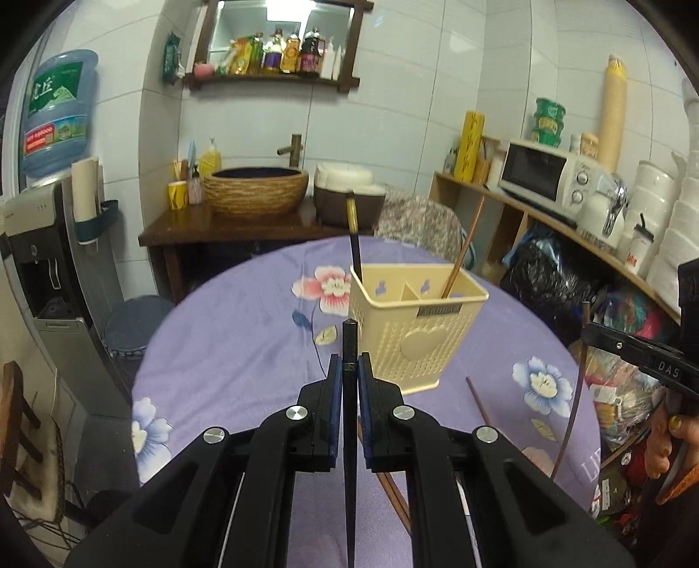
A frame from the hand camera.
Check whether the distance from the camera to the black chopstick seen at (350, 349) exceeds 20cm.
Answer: no
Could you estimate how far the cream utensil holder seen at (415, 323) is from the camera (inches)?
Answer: Close to 9.9in.
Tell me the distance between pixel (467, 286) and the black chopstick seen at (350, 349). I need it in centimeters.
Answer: roughly 22.3cm
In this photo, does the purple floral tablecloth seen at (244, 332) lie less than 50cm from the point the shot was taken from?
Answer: yes
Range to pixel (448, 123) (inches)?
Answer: About 45.7in.
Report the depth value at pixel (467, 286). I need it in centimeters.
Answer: 29.6cm.
